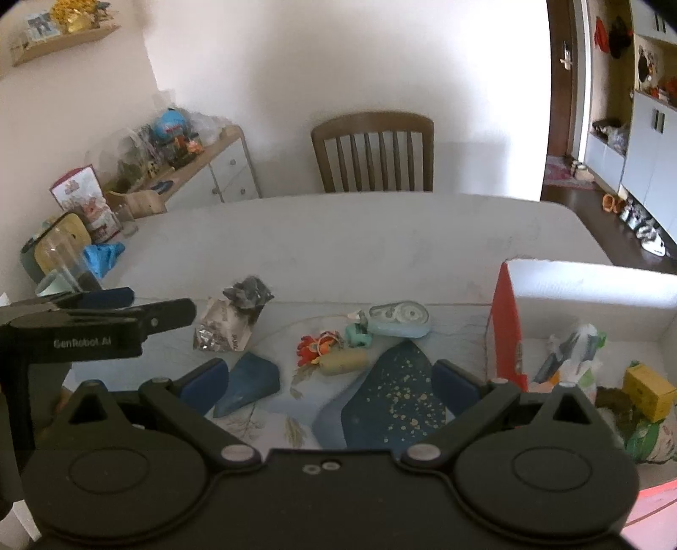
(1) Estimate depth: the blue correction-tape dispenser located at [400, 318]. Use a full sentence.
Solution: The image puts the blue correction-tape dispenser located at [400, 318] at a depth of 12.2 inches.
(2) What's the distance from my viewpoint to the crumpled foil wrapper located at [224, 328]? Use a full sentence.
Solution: The distance between the camera and the crumpled foil wrapper located at [224, 328] comes out to 12.6 inches.
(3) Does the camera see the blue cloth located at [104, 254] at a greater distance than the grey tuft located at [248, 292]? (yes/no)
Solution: Yes
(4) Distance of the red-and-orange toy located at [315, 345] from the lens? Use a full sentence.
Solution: The distance between the camera and the red-and-orange toy located at [315, 345] comes out to 12.6 inches.
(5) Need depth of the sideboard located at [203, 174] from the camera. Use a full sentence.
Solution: The scene depth at the sideboard located at [203, 174] is 34.0 inches.
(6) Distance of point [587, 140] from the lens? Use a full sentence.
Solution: The depth of point [587, 140] is 67.4 inches.
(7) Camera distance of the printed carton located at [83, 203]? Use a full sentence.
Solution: The camera is separated from the printed carton located at [83, 203] by 22.3 inches.
